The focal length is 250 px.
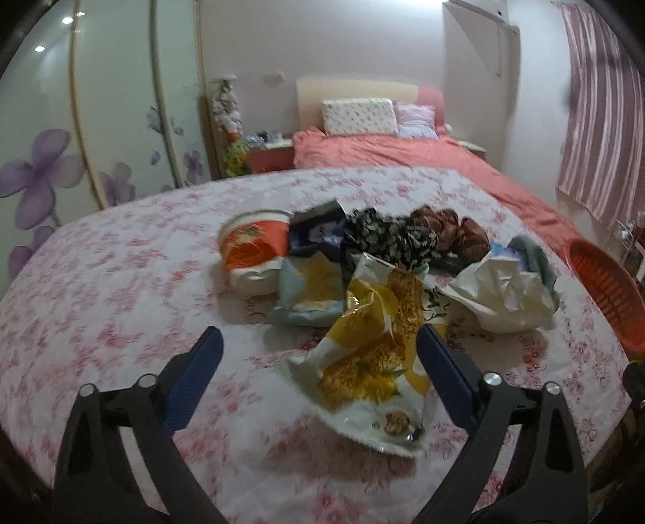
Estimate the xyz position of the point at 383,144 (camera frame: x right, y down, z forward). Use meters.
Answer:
(0.474, -0.907, 1.704)

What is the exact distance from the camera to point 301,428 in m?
0.125

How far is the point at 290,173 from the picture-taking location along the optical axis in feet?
1.534

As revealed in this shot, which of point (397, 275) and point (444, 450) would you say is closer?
point (444, 450)

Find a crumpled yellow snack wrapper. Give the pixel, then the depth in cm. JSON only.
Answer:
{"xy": [371, 346], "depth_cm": 13.6}

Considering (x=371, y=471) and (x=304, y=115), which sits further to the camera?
(x=304, y=115)

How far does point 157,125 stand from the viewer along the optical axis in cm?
114.9

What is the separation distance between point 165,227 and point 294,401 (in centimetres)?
32.8

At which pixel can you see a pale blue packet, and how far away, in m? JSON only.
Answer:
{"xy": [310, 290], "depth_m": 0.180}

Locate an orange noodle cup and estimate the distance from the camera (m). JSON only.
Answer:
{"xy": [253, 250], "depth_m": 0.213}

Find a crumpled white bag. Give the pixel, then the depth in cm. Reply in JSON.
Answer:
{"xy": [500, 294], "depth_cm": 14.6}

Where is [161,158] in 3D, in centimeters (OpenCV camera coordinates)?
(-103.5, -67.9, 125.1)

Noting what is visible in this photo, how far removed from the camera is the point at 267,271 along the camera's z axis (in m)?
0.199

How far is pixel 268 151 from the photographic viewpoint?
6.316 ft

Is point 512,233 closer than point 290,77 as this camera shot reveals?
Yes

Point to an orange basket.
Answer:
[605,290]

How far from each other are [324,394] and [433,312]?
0.095 meters

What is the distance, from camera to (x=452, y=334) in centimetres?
17.1

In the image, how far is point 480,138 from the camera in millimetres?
2238

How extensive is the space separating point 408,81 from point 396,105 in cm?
36.1

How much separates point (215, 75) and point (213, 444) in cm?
261.4

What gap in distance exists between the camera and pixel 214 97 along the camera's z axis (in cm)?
170.6

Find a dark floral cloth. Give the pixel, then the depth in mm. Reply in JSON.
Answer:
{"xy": [386, 238], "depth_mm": 192}
